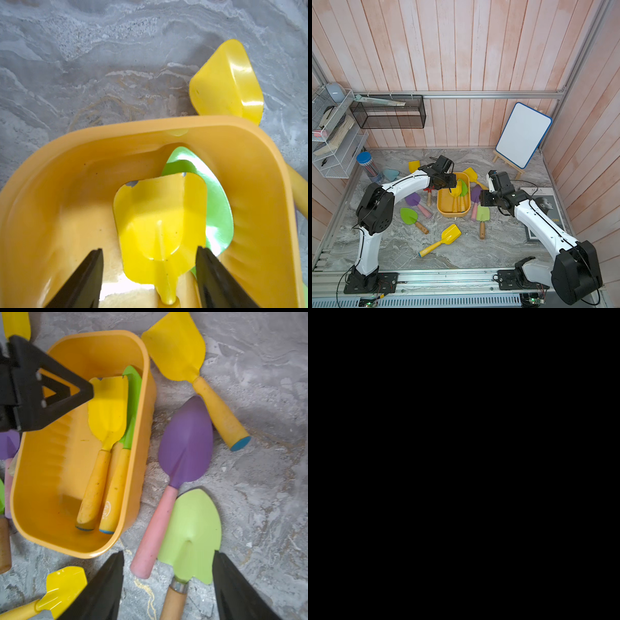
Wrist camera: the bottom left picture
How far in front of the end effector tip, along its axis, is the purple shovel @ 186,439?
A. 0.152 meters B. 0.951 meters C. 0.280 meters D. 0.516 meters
A
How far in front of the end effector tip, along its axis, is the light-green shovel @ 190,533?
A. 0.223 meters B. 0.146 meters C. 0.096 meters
C
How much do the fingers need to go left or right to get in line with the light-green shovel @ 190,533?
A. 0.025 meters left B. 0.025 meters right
B
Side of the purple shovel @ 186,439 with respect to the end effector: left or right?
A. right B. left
A
